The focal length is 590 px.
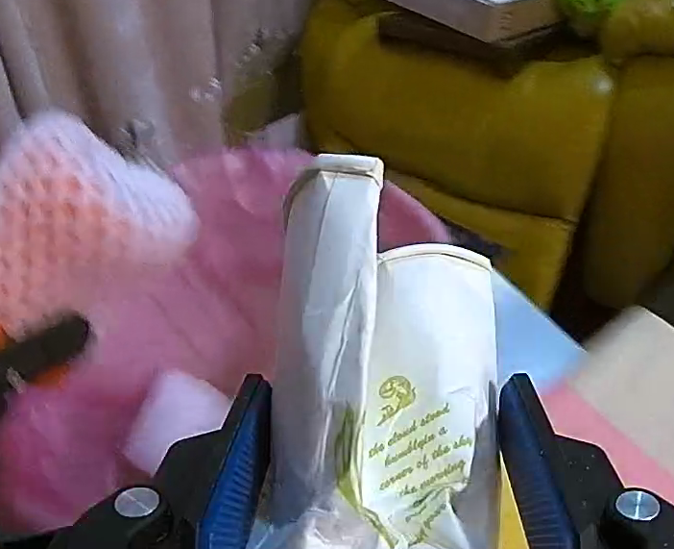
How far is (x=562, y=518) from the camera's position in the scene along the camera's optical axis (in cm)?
7.3

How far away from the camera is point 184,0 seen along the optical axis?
1.088 m

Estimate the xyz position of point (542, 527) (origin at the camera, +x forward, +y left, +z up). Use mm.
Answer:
(80, -30, -39)

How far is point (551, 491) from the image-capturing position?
7.9cm

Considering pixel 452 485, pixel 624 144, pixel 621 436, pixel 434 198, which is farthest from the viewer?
pixel 434 198

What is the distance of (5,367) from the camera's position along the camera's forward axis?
17.0 centimetres

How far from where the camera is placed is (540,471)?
85mm

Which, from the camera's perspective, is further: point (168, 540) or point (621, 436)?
point (621, 436)

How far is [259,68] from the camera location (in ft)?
4.553

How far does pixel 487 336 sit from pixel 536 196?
890 millimetres

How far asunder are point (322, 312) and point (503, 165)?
92.0cm

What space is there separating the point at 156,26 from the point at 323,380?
1.170m

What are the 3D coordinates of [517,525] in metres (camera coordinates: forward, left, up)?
(0.189, -0.062, -0.089)

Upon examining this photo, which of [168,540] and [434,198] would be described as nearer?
[168,540]

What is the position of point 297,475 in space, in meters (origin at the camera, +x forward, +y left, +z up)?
(0.098, 0.007, -0.035)

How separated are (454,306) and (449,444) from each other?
29 millimetres

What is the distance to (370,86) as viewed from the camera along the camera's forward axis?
111.2cm

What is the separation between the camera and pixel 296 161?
32.5cm

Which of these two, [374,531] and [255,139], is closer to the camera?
[374,531]

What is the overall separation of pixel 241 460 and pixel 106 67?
1.085m

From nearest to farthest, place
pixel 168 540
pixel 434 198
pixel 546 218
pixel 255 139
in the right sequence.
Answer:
pixel 168 540 < pixel 546 218 < pixel 434 198 < pixel 255 139

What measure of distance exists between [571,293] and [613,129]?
1.183 ft

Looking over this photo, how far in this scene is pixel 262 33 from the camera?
4.403 feet
